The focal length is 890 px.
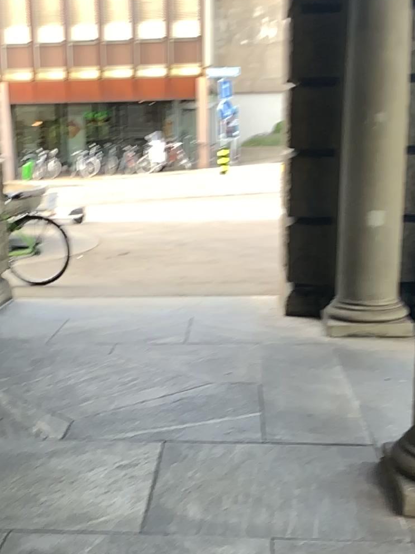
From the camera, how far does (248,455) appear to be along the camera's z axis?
13.2ft

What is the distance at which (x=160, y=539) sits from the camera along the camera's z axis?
3.19 metres

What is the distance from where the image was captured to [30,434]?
426 cm

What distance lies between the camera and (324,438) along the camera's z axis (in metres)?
4.24

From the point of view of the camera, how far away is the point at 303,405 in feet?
15.4
